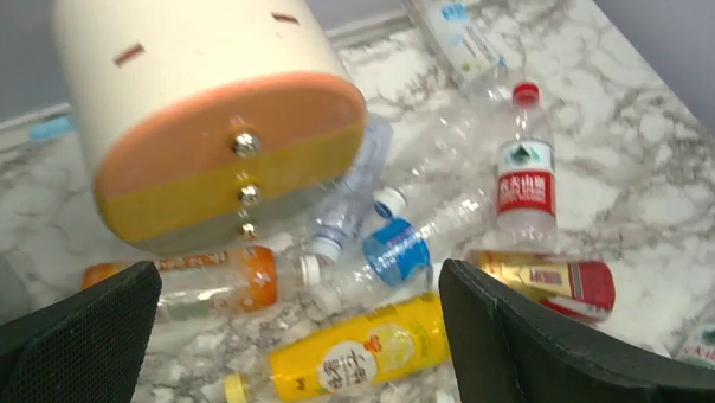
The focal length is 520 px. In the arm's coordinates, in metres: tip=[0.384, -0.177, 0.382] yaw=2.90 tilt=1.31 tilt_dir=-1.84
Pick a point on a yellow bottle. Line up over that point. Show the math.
Yellow bottle: pixel (379, 346)
Going straight down, the gripper lands at: (267, 394)
Offset right in the picture: about 0.097 m
Offset up in the picture: about 0.035 m
Picture right, in the arm's axes = (cos(yaw), sin(yaw)) = (cos(2.90), sin(2.90)) = (-0.971, 0.239)
Picture up, in the arm's axes = (-sin(yaw), cos(yaw)) = (-0.239, -0.971)
Move = offset right * picture right + offset up * picture up = 0.097 * (-0.971, 0.239) + 0.035 * (-0.239, -0.971) = (-0.103, -0.011) m
Target = tip + move = (0.384, -0.177) + (-0.103, -0.011) = (0.281, -0.188) m
Distance to move = sqrt((-0.103)^2 + (-0.011)^2) = 0.104 m
Lined up before moving (within 0.02 m)? 0.104 >= 0.02, so no
